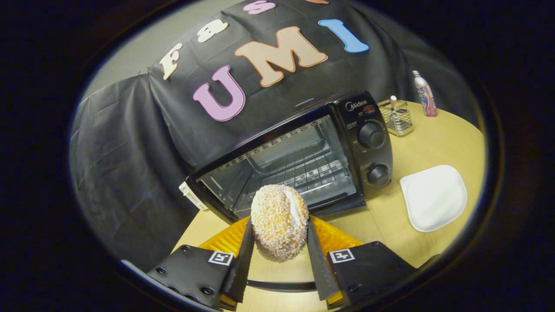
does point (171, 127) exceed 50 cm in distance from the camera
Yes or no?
yes

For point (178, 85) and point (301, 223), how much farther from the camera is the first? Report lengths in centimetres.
48 cm

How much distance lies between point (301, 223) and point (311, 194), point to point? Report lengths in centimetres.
16 cm

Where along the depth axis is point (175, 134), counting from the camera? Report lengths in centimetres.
75 cm

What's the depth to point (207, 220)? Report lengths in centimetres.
44 cm

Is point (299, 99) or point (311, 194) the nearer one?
point (311, 194)

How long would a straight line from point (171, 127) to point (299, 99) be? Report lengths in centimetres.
85 cm

